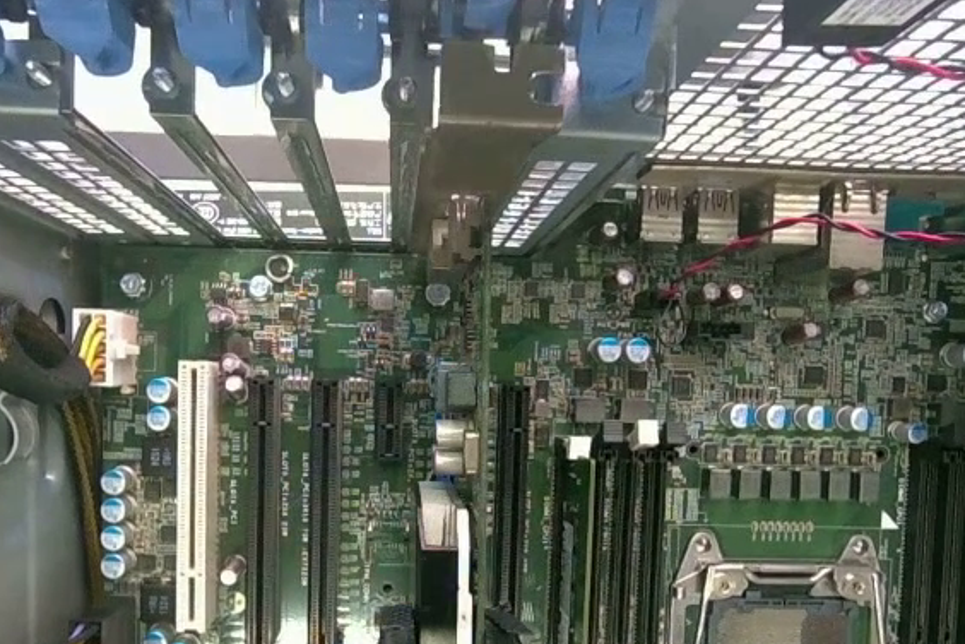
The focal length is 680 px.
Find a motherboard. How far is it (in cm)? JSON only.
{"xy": [644, 459], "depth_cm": 21.8}
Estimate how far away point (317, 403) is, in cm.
22.1
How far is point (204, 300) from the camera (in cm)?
22.2
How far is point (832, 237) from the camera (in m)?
0.196
